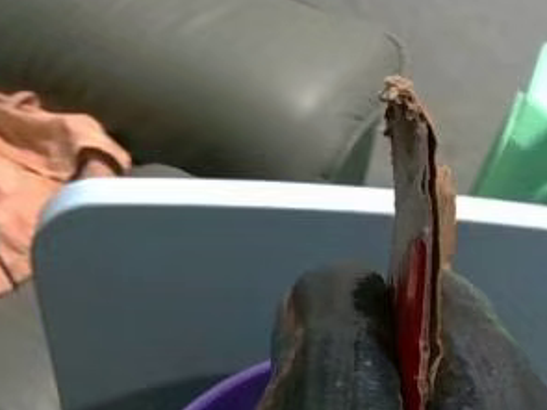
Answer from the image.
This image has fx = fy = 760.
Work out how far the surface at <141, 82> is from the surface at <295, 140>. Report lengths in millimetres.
~195 millimeters
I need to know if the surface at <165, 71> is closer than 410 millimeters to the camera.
no
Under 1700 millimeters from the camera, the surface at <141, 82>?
yes
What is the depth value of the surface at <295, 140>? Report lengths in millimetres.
~735 millimeters
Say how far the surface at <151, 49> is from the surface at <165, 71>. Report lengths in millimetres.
~35 millimeters
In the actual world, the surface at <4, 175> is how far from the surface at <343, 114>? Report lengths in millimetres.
~333 millimeters
